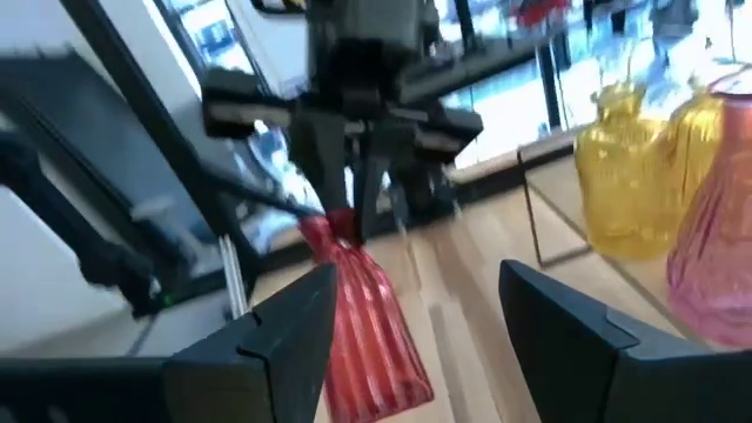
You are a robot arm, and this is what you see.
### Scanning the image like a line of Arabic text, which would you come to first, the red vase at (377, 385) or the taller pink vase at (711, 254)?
The taller pink vase

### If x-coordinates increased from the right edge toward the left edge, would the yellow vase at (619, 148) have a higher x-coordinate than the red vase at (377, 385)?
No

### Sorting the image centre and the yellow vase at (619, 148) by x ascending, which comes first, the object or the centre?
The centre

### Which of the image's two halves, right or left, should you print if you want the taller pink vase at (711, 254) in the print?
Right

